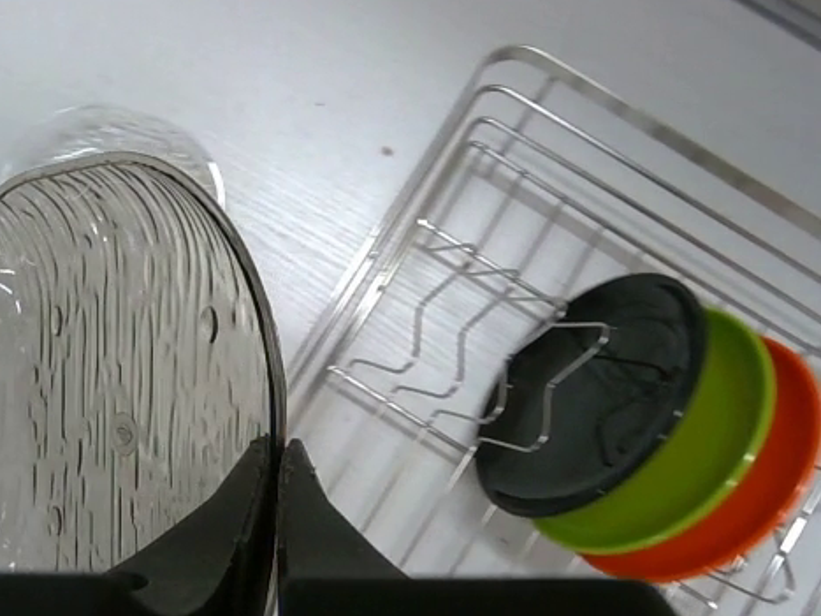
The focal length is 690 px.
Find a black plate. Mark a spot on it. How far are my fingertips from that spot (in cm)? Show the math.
Where the fingertips would meet: pixel (279, 455), depth ~ 14.9 cm
Black plate: pixel (614, 410), depth ~ 34.8 cm
Ahead = object depth - fingertip depth = 34.8 - 14.9 = 19.9 cm
Right of the fingertips ~ 16.1 cm
Down from the fingertips ~ 0.0 cm
Total distance = sqrt(ahead**2 + right**2 + down**2) = sqrt(19.9**2 + 16.1**2 + 0.0**2) = 25.6 cm
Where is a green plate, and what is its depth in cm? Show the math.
Position in the image: (707, 454)
Edge pixels: (595, 553), (764, 346)
Size in pixels = sqrt((764 - 595)**2 + (553 - 346)**2) = 267 px
Real size ~ 12.7 cm
Depth = focal length * real size / size in pixels = 690 * 12.7 / 267 = 32.8 cm
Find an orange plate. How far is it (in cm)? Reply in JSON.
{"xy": [777, 477], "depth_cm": 30.6}
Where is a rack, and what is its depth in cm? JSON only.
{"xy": [551, 190], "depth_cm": 43.4}
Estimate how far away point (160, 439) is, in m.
0.184
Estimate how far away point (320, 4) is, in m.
0.465
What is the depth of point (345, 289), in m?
0.454
